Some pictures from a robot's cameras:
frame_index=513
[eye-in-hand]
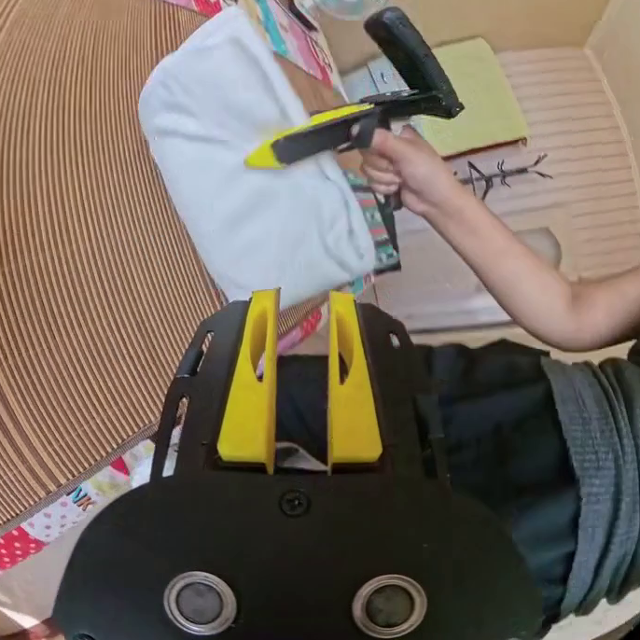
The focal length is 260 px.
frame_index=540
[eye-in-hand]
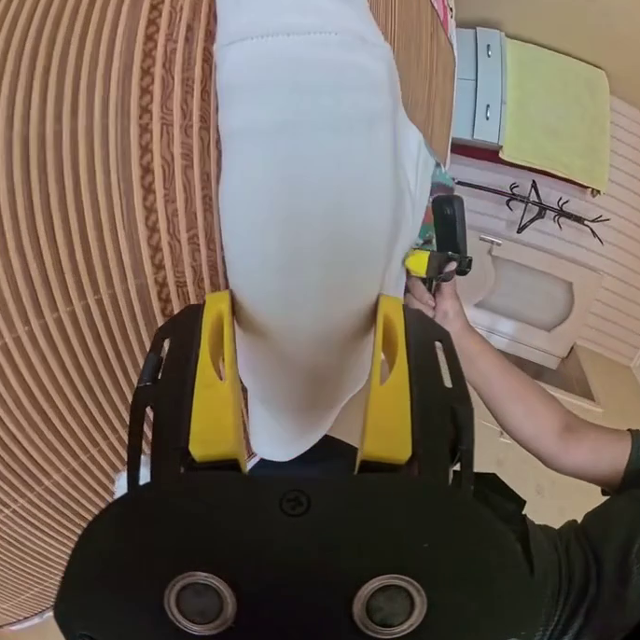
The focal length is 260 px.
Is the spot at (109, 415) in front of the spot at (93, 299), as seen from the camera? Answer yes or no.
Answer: No
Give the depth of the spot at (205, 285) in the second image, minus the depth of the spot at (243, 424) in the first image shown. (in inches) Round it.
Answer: 5 inches
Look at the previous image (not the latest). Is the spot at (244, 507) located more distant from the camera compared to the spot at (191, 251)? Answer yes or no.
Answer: No
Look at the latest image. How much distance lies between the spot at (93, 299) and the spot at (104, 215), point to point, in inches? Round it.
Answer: Approx. 2 inches
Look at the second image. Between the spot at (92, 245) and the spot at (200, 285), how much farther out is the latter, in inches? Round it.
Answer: Approx. 3 inches
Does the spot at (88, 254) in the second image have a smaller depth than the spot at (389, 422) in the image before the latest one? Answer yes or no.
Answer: No
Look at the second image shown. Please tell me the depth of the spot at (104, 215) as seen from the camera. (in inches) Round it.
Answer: Approx. 4 inches
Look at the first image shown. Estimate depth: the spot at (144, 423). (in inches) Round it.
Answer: Approx. 10 inches
